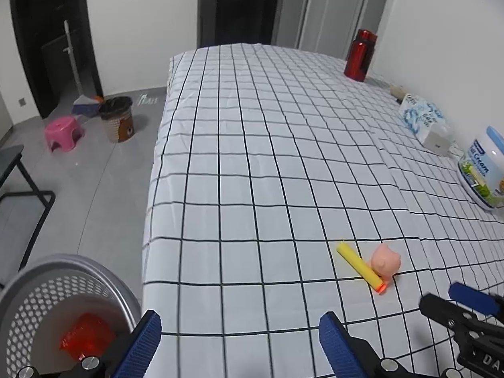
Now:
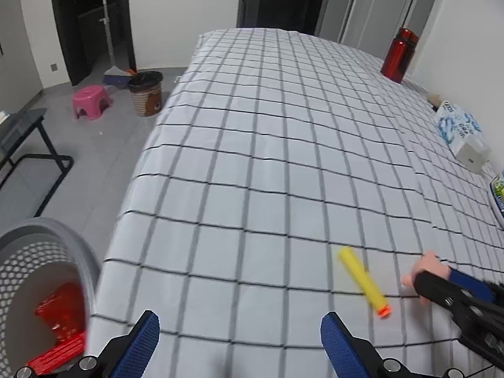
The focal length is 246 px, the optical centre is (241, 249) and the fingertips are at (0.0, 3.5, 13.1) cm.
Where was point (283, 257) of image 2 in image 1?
[295, 258]
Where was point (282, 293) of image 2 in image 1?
[300, 286]
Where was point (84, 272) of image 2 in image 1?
[117, 298]
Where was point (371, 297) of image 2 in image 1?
[368, 279]
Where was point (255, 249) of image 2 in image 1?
[270, 255]
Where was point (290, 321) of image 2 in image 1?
[310, 308]
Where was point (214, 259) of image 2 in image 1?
[240, 268]
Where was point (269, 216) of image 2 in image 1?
[276, 226]
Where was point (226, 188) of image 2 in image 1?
[235, 207]
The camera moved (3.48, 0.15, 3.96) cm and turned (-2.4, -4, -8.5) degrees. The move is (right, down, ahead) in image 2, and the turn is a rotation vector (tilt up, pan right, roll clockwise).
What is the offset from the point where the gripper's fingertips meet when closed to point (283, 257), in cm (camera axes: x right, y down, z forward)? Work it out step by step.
Match in image 1: (295, 258)
Lens distortion: small
With the camera's turn undone = (295, 258) rotated by (2.4, 4, 8.5) degrees = (312, 257)
Parallax in x = 312 - 283 = 29 px
Pixels from centre = 312 - 241 = 71 px
Depth = (focal length · move right - pixels from centre · move ahead) / parallax = (246 · 3.48 - 71 · 3.96) / 29 = (856.08 - 281.16) / 29 = 574.92 / 29 = 19.8 cm
Right of the camera = (x - centre x) · depth / focal length = (283 - 241) · 19.8 / 246 = 3.4 cm
Down from the camera = (y - centre y) · depth / focal length = (257 - 249) · 19.8 / 246 = 0.6 cm
Offset = (right, down, depth) - fingertips = (3.4, 0.6, 19.8) - (0.0, 3.5, 13.1) = (3.4, -2.9, 6.7) cm
Between the fingers? no
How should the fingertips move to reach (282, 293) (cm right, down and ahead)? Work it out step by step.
Match in image 1: (300, 286)
Lens distortion: small
With the camera's turn undone = (300, 286) rotated by (2.4, 4, 8.5) degrees = (313, 286)
Parallax in x = 313 - 282 = 31 px
Pixels from centre = 313 - 241 = 72 px
Depth = (focal length · move right - pixels from centre · move ahead) / parallax = (246 · 3.48 - 72 · 3.96) / 31 = (856.08 - 285.12) / 31 = 570.96 / 31 = 18.4 cm
Right of the camera ≈ 3.2 cm
Down from the camera ≈ 3.4 cm
Offset = (right, down, depth) - fingertips = (3.2, 3.4, 18.4) - (0.0, 3.5, 13.1) = (3.2, -0.1, 5.3) cm
Between the fingers? no
